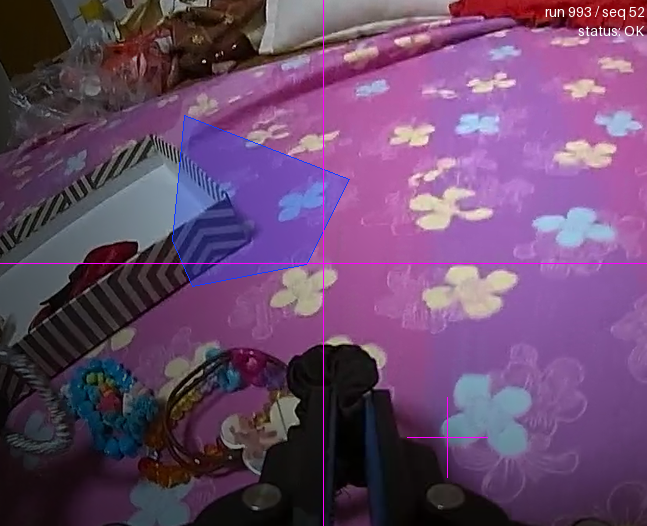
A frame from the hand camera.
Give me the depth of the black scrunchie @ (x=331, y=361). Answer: 13.8 centimeters
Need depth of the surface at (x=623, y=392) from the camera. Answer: 15.7 centimeters
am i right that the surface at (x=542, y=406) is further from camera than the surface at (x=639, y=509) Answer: yes
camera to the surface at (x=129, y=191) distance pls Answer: 45.2 centimeters
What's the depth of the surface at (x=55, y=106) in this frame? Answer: 90.5 centimeters
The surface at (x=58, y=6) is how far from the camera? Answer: 111.2 centimeters
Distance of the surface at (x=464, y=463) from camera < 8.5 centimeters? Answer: no
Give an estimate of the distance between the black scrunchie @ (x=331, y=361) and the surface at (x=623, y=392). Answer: 12.0 centimeters
